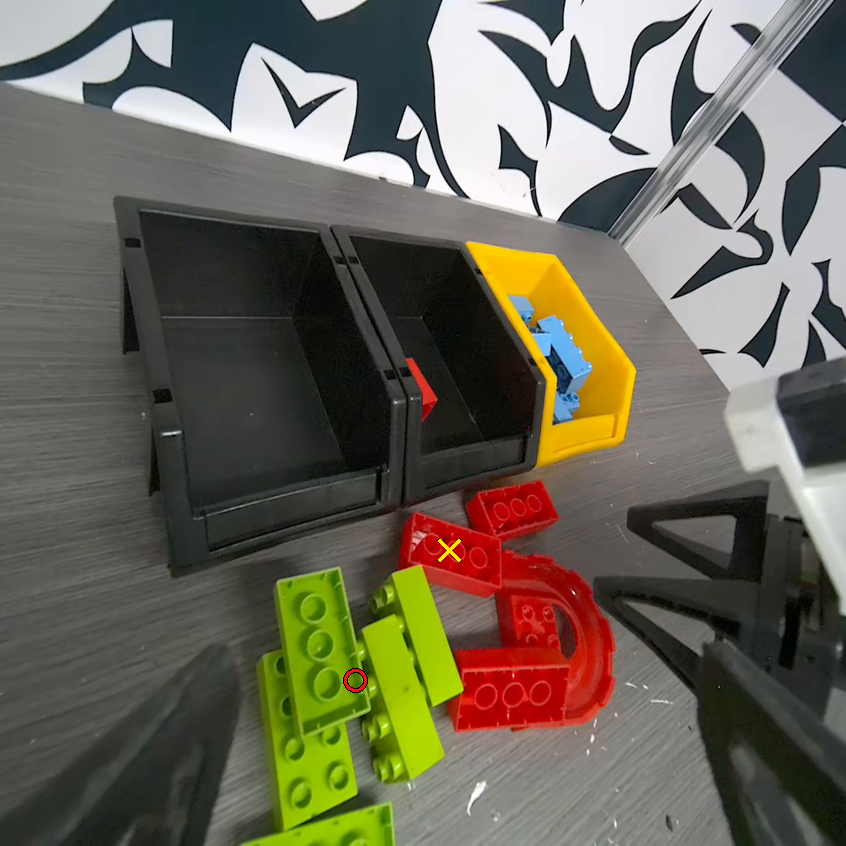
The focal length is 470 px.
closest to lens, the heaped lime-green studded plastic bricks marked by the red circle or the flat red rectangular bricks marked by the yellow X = The heaped lime-green studded plastic bricks
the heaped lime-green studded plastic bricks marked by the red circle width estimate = 1.3 inches
